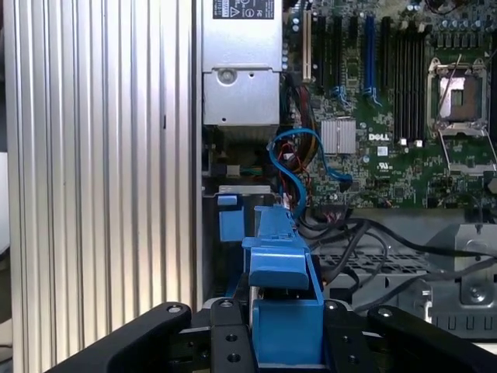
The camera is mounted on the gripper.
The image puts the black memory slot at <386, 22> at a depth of 383 millimetres.
